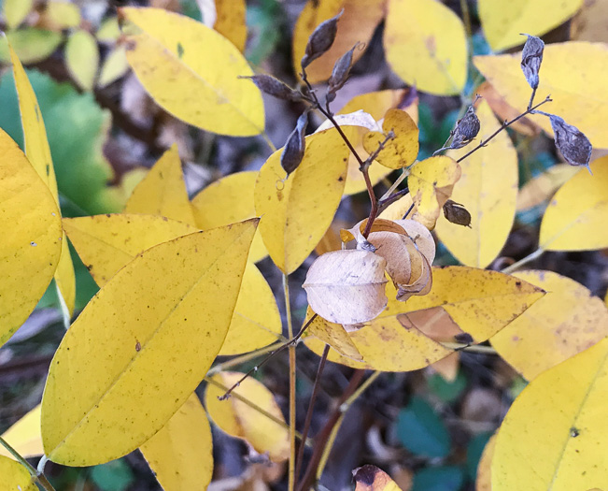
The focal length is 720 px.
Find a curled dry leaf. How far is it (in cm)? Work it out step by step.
Location: (346, 286)
Edges: (304, 289), (386, 282)
Apparent size = sqrt((386 - 304)^2 + (289 - 282)^2) = 82 px
Real size: about 1.2 cm
Distance = focal length * real size / apparent size = 720 * 1.2 / 82 = 10.5 cm
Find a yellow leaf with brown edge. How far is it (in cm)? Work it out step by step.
Location: (42, 168)
Edges: (10, 47), (72, 312)
Apparent size = sqrt((72 - 10)^2 + (312 - 47)^2) = 272 px
Real size: about 4.8 cm
Distance = focal length * real size / apparent size = 720 * 4.8 / 272 = 12.7 cm
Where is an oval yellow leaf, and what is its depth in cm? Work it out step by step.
Location: (143, 346)
Edges: (53, 460), (255, 219)
Apparent size = sqrt((255 - 53)^2 + (460 - 219)^2) = 314 px
Real size: about 4.8 cm
Distance = focal length * real size / apparent size = 720 * 4.8 / 314 = 11.0 cm
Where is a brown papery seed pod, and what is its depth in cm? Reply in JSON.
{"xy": [275, 87], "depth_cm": 10.3}
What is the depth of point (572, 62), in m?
0.143
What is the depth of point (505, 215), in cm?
15.7
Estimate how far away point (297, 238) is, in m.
0.131
